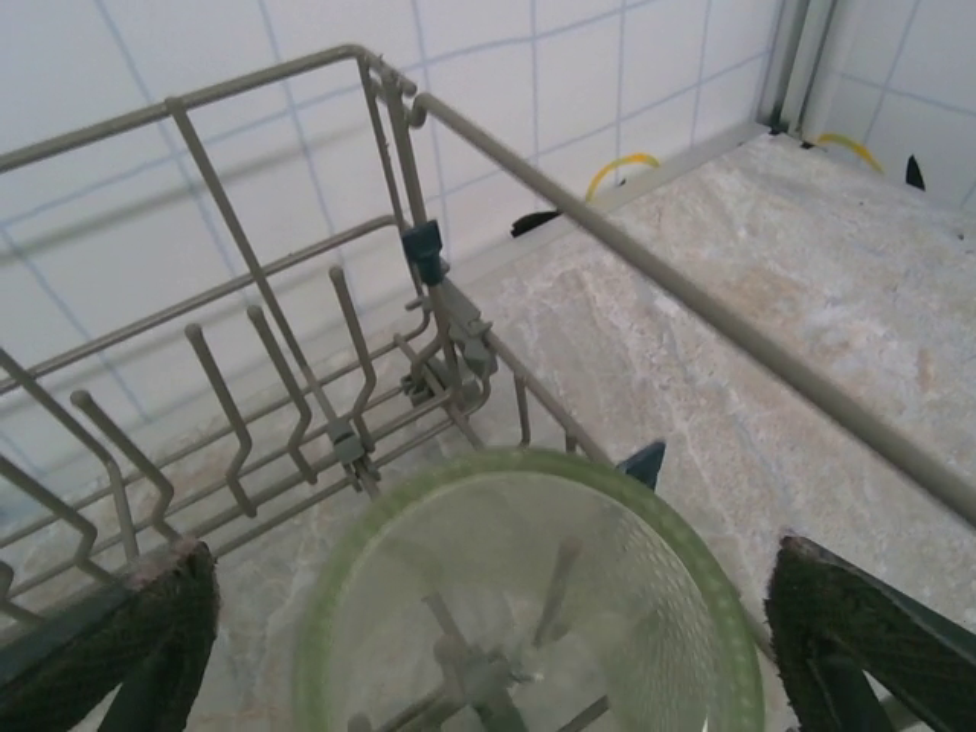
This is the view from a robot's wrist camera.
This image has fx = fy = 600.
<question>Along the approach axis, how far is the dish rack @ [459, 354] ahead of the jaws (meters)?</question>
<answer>0.135 m</answer>
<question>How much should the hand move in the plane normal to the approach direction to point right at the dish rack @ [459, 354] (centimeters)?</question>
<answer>left 1.2 cm, then down 2.7 cm</answer>
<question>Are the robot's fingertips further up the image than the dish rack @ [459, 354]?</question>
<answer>no</answer>
